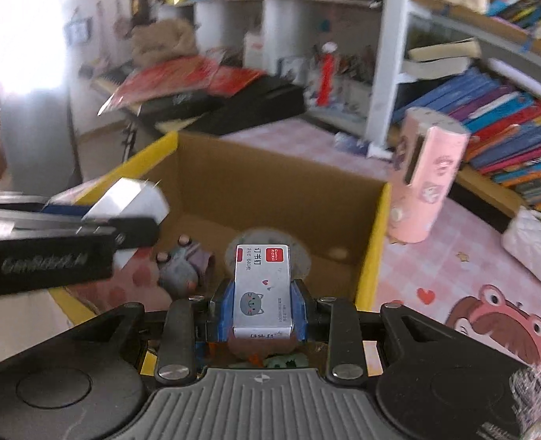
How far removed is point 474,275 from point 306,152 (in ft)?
1.167

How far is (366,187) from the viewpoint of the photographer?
25.9 cm

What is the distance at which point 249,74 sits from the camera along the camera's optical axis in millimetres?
715

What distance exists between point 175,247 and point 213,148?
0.360 ft

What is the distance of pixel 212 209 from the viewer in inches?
13.98

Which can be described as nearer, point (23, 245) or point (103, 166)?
point (23, 245)

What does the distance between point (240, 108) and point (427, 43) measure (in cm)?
45.0

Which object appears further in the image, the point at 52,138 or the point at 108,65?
the point at 108,65

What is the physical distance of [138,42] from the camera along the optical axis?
0.928 m

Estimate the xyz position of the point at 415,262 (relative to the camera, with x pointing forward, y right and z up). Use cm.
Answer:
(33.6, 18.1, -5.3)

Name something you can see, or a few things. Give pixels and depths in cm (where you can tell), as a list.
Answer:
- charger [129, 202]: 15.5 cm
- white quilted pouch [536, 246]
- pink cylindrical container [429, 179]: 29.9 cm
- cardboard box [374, 238]: 20.8 cm
- small grey plush [184, 266]: 26.4 cm

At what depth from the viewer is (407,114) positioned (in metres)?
0.303

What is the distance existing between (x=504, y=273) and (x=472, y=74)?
13.83 inches

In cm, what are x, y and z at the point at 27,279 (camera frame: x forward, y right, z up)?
(6.9, -7.7, -1.9)

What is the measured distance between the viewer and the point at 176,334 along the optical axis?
72 millimetres

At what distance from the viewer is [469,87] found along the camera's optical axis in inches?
16.28

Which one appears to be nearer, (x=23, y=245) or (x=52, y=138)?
(x=23, y=245)

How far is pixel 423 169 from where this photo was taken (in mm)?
295
